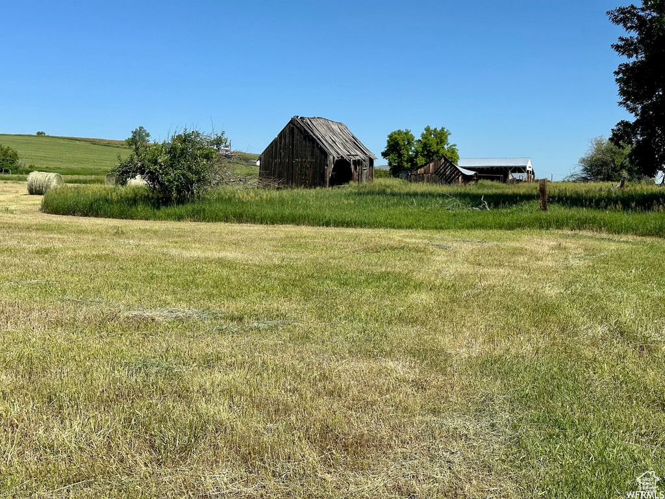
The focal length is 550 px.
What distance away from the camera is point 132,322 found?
5371 millimetres

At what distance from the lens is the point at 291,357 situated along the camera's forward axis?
4.48 m

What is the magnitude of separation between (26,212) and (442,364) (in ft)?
66.8

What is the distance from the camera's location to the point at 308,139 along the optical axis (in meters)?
36.2

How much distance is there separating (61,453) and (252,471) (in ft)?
3.55

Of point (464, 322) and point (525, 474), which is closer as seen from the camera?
point (525, 474)

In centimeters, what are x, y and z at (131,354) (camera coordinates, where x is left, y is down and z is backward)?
(162, 85, -447)

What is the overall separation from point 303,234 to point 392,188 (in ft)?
60.4

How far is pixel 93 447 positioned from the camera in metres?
3.11

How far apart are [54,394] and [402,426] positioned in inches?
92.1

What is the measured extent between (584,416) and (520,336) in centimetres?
162

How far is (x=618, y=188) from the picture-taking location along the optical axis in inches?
1248

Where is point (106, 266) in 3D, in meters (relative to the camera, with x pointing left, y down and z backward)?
(3.47, 0.25, -8.50)

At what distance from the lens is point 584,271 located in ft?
28.3

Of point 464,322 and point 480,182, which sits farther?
point 480,182

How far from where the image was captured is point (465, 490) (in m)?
2.77

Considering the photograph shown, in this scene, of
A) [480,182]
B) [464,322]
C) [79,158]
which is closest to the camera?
[464,322]

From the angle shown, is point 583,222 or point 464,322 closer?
point 464,322

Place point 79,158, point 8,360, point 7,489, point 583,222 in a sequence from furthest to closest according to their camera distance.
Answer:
point 79,158, point 583,222, point 8,360, point 7,489

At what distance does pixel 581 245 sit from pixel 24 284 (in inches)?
414

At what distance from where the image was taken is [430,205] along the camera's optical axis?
65.7 ft

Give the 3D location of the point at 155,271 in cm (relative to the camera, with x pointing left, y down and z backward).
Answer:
(259, 32, -809)

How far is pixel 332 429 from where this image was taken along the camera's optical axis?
3.34 m
